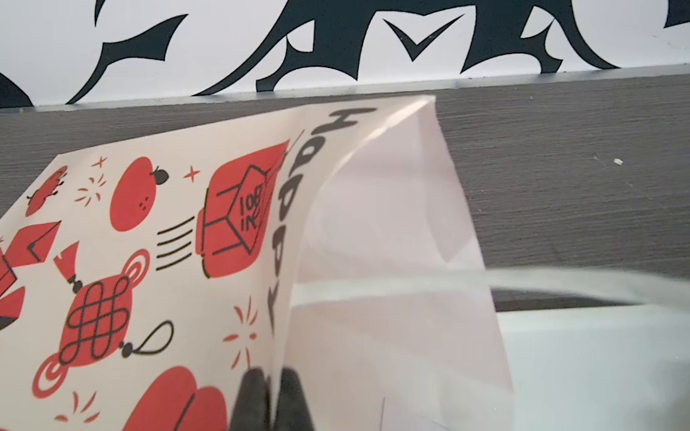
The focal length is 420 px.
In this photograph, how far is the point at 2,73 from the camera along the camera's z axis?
1.250ft

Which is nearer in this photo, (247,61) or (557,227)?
(557,227)

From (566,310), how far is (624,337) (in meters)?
0.038

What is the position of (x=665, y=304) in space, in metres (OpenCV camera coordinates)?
(0.229, 0.057, 0.373)

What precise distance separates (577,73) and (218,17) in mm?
426

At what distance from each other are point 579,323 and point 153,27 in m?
0.435

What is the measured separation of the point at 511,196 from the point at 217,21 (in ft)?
1.049

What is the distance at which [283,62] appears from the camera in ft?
1.478

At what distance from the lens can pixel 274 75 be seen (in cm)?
46.1

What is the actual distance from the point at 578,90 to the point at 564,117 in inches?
2.01

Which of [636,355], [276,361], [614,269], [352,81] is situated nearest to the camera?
[276,361]

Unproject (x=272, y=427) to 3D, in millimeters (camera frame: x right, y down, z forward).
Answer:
(-14, 37, 83)

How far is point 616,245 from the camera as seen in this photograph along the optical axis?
40.3cm

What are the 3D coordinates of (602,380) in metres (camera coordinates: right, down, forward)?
(0.166, 0.099, 0.337)

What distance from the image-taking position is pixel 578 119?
0.479m

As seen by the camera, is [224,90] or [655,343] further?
[224,90]

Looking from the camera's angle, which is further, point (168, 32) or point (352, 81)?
point (352, 81)

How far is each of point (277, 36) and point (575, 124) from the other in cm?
31.6

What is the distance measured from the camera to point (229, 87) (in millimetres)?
459

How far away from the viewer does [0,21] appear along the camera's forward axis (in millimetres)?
339

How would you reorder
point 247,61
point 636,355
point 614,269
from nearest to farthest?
1. point 636,355
2. point 614,269
3. point 247,61

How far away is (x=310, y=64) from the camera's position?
0.460 meters

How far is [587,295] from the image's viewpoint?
14.54 inches
